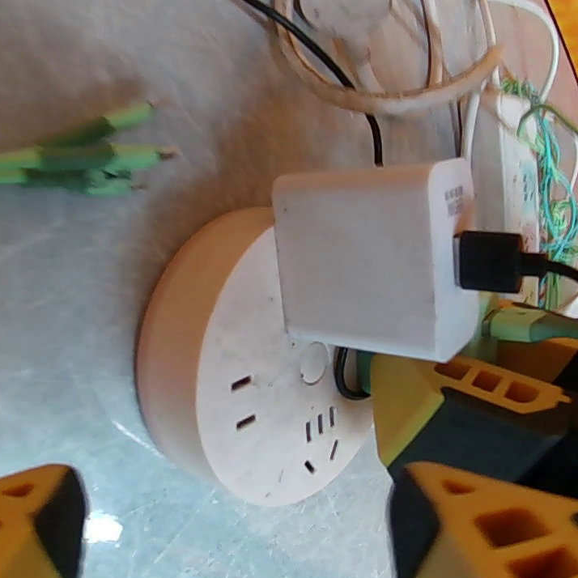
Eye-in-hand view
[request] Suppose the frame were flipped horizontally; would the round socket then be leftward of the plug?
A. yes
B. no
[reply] B
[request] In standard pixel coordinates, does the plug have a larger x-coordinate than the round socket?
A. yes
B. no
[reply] A
